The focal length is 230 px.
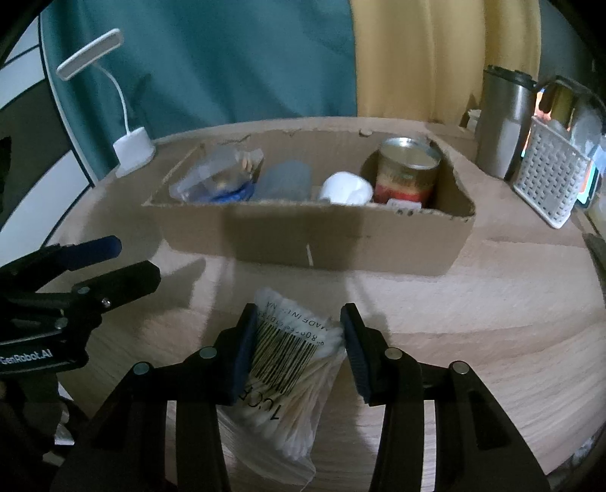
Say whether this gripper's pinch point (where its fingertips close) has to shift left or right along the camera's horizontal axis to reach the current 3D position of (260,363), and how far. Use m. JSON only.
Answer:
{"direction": "left", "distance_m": 0.018}

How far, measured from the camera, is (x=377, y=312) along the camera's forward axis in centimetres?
15.4

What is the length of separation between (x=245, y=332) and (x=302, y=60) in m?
0.467

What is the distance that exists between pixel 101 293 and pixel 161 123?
60.4 cm

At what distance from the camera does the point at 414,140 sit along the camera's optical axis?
0.580 ft

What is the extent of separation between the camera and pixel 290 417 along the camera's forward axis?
0.076m

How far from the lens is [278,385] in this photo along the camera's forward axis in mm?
84

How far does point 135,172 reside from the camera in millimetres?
396

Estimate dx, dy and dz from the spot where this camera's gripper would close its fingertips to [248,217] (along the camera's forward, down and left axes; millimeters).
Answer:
(18, -56, 34)

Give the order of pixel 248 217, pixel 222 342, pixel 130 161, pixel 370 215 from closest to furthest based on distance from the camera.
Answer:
pixel 222 342 < pixel 370 215 < pixel 248 217 < pixel 130 161

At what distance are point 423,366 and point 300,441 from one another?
0.057m

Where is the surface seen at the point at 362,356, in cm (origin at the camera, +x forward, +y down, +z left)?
(7.7, 4.0, -2.3)

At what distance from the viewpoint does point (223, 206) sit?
144 millimetres

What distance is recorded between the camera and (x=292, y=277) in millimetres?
182

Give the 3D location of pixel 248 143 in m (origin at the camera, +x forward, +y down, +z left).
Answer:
(0.232, -0.113, 0.055)

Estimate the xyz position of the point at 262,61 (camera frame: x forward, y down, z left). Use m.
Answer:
(0.347, -0.365, 0.073)

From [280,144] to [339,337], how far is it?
199 millimetres

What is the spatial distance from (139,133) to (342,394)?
22.65 inches

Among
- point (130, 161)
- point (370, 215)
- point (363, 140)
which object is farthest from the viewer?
point (130, 161)

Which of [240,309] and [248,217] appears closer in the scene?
[248,217]

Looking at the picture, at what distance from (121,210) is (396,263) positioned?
40.0cm

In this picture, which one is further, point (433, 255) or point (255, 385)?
point (433, 255)

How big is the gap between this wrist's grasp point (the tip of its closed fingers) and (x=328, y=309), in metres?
0.038

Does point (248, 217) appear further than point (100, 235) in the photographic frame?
No

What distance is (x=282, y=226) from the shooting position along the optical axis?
0.149 m

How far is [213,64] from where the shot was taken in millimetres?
352

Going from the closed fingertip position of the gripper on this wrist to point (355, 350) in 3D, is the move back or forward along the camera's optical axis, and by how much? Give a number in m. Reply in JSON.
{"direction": "back", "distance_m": 0.044}
